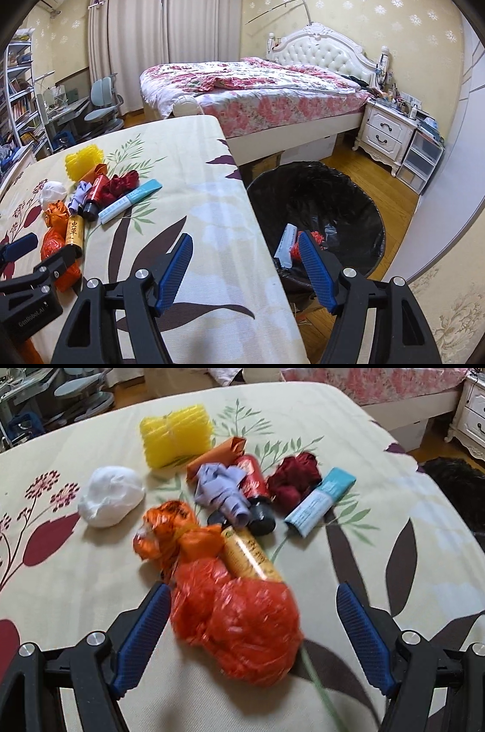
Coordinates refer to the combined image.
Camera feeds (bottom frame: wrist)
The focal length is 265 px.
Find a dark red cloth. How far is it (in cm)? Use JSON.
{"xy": [295, 477], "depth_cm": 20.0}
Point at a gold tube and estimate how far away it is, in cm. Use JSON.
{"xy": [250, 560], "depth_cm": 14.8}
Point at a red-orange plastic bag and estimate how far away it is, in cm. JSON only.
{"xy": [242, 626], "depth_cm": 10.3}
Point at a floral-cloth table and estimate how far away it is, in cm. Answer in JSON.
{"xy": [40, 626], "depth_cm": 13.0}
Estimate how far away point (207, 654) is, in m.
0.13
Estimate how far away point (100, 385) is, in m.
1.95
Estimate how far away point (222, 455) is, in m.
0.21
